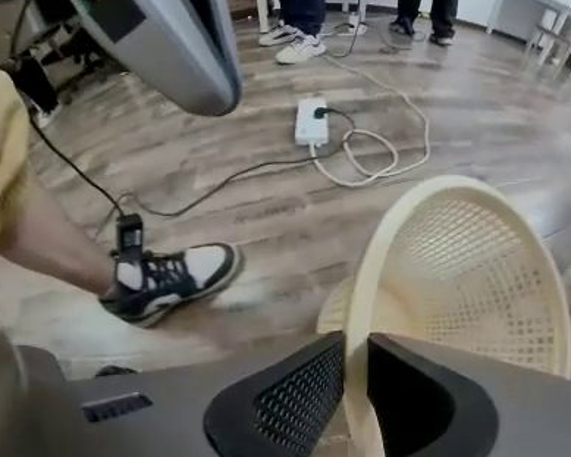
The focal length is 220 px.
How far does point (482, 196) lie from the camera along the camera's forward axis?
132 millimetres

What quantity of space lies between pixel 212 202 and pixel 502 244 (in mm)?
592

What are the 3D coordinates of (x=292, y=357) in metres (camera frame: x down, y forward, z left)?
(0.054, 0.087, -0.001)

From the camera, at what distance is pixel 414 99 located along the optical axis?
2.281ft

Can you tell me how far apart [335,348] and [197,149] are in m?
0.746

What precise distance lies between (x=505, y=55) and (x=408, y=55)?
1.436 m

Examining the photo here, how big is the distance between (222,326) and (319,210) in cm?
31.8

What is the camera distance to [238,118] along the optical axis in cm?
75.5

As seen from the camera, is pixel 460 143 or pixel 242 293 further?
pixel 460 143

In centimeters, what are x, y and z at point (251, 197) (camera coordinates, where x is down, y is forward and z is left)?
(-7.6, 56.4, 8.5)

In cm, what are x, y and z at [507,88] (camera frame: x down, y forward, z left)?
(-85.2, 72.1, -122.2)

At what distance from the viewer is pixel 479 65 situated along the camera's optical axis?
883 millimetres

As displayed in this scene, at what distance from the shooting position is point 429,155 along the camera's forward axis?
1.757 ft

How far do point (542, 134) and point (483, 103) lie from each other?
13.03 inches

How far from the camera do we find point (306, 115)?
2.160ft

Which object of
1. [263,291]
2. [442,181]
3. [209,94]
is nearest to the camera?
[209,94]

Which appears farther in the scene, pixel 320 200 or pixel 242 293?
pixel 320 200

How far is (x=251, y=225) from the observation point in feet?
1.717

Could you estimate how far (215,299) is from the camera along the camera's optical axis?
0.457m

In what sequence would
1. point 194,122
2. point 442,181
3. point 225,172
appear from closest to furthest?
point 442,181
point 225,172
point 194,122

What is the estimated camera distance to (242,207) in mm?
553

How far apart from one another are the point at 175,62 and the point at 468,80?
4.672ft
